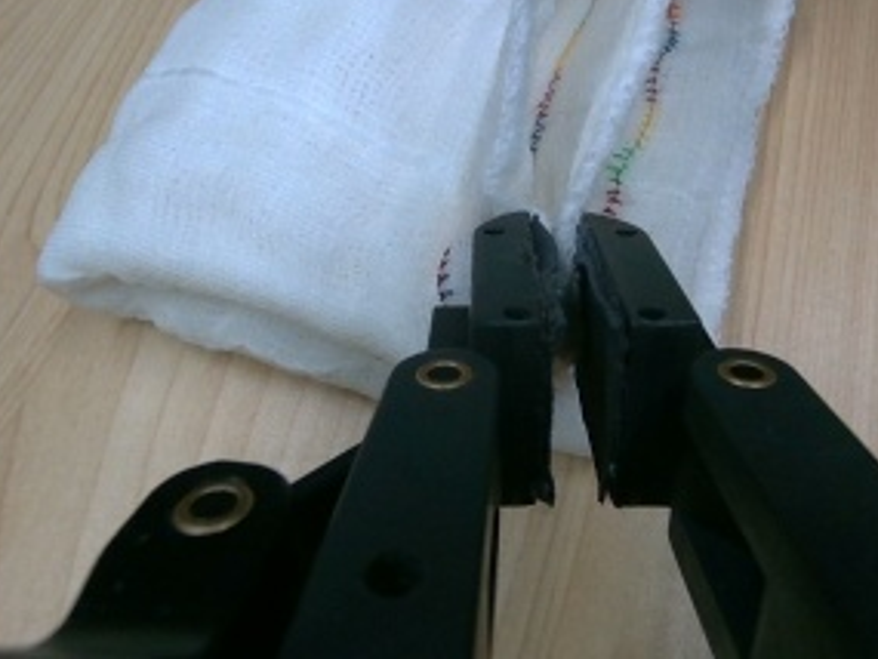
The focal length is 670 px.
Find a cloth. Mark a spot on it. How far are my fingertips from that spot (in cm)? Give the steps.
Where the fingertips would meet: at (538, 260), depth ≈ 10.8 cm
Cloth: at (420, 75), depth ≈ 14.0 cm
Ahead = object depth - fingertip depth = 14.0 - 10.8 = 3.2 cm
Right of the fingertips ≈ -2.3 cm
Down from the fingertips ≈ -4.0 cm
Straight-line distance = √(ahead² + right² + down²) = √(3.2² + (-2.3)² + (-4.0)²) = 5.6 cm
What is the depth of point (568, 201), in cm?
10.5
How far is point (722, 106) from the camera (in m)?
0.154
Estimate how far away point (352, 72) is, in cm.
13.8
